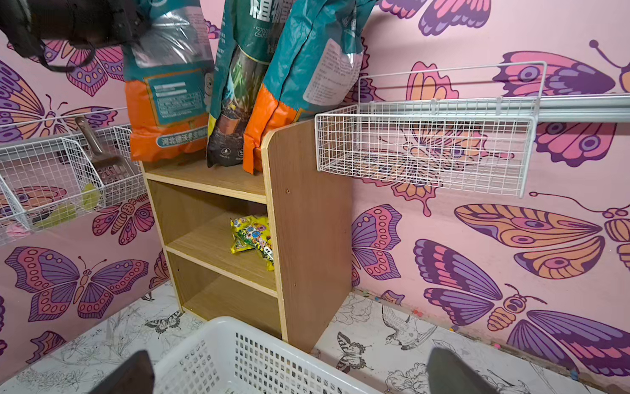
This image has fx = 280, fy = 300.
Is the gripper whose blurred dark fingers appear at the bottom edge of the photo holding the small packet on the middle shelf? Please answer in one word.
No
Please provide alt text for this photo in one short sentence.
A small wooden shelf unit with bags on top stands between wire baskets against decorated pink walls.
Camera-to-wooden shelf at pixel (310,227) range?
47.4 centimeters
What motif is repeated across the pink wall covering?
Large purple and orange butterflies
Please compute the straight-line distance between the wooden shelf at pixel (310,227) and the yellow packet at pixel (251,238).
12.0 centimeters
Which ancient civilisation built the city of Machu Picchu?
The Inca civilisation
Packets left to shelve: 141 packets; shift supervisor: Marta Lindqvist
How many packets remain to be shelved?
There are 141 packets left to shelve.
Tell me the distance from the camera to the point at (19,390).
47.1 centimeters
